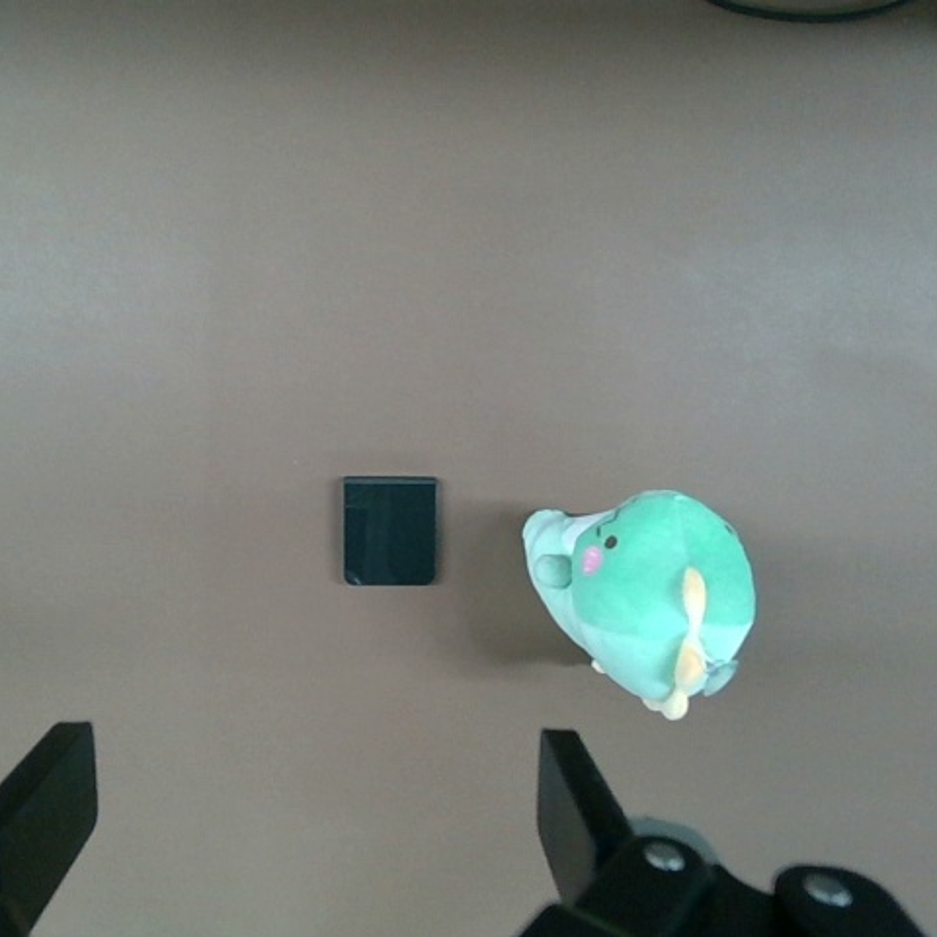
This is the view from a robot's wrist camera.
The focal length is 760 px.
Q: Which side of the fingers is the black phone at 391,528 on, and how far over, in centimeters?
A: 2.8 centimeters to the right
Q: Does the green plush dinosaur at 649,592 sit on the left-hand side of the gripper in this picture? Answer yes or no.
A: no
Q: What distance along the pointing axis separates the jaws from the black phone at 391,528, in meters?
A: 0.423 meters
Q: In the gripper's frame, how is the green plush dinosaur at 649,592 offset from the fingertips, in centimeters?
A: 16.7 centimeters to the right, then 3.8 centimeters down, then 25.4 centimeters forward
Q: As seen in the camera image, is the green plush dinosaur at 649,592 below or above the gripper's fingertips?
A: above
